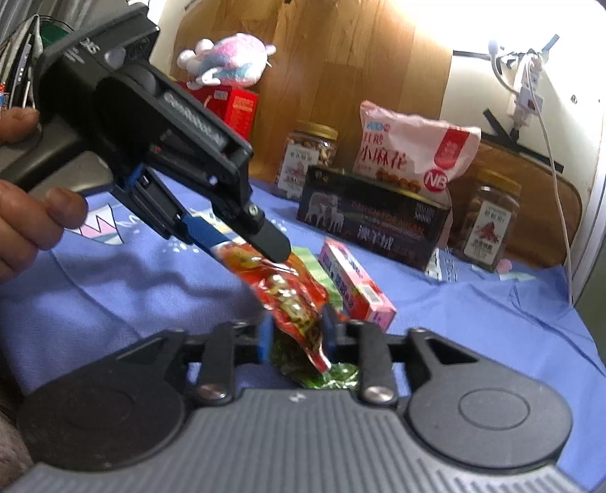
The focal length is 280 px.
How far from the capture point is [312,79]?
54.8 centimetres

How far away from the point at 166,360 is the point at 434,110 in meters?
0.597

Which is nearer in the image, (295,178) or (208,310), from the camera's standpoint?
(208,310)

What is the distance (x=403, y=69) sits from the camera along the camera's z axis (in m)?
0.466

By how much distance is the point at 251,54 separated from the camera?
488mm

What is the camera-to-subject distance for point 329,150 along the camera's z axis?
1.690 ft

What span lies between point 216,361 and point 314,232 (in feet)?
1.011

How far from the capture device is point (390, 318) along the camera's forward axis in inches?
7.65

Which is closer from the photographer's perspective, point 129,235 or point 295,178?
point 129,235

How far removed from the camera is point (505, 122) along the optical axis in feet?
1.356

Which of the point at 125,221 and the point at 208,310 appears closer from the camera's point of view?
the point at 208,310

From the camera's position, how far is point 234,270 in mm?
165

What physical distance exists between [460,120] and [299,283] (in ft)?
1.724

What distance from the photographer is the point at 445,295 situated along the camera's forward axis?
25.7 centimetres

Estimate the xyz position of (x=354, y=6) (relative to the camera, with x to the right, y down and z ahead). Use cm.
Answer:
(12.9, -52.7, 44.8)

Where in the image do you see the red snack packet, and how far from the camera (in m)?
(293,299), 0.140 m

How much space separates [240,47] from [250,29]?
0.559 ft

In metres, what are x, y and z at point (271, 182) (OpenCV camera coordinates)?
(-0.056, -0.141, 0.628)
